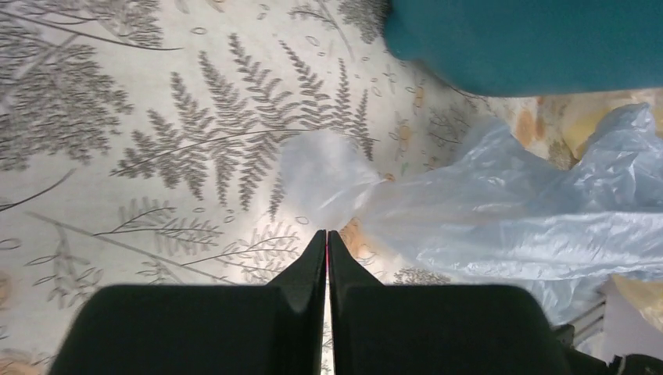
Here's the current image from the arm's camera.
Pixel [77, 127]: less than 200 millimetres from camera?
yes
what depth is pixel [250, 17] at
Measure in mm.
approx. 177 millimetres
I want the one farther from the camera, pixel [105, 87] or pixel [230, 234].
pixel [230, 234]
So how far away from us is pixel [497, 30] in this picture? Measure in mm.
approx. 174 millimetres
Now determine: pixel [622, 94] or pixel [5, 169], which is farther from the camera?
pixel [622, 94]
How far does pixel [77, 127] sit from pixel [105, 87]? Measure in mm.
approx. 20 millimetres
